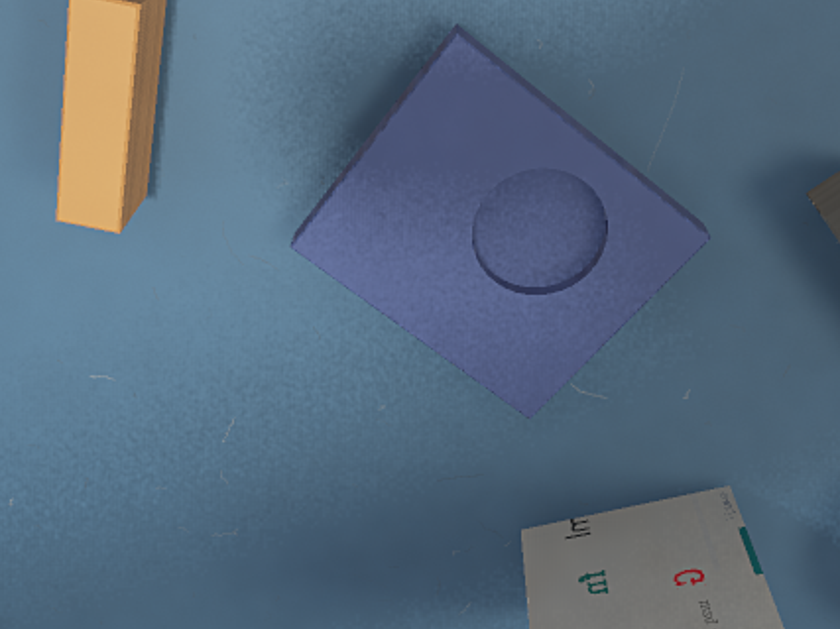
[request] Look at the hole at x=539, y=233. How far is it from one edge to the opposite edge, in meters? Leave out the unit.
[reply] 0.036
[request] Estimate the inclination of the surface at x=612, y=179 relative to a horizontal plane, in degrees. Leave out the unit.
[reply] 0
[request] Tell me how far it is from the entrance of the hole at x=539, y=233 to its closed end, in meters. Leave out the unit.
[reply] 0.006
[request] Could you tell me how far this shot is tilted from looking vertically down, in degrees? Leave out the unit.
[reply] 25
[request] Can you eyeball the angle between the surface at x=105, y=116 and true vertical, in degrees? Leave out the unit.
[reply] 90
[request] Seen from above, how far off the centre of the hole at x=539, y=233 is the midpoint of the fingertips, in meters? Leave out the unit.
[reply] 0.050
